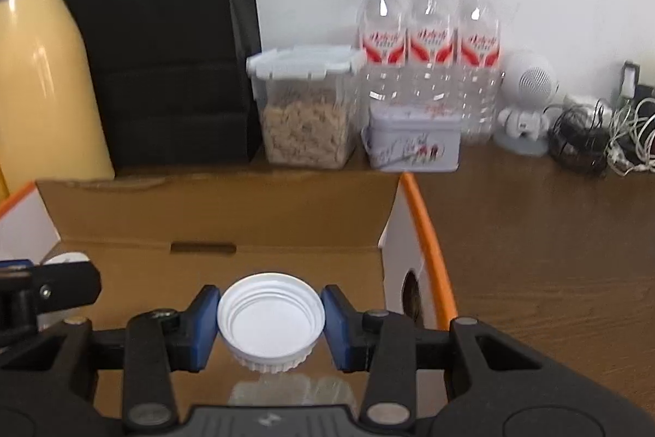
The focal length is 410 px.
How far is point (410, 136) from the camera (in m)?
0.425
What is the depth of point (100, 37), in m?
0.466
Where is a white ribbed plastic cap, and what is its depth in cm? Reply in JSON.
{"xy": [271, 321], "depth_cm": 12.8}
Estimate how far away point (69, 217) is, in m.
0.351
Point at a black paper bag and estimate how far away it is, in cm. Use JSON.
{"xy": [161, 34], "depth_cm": 44.5}
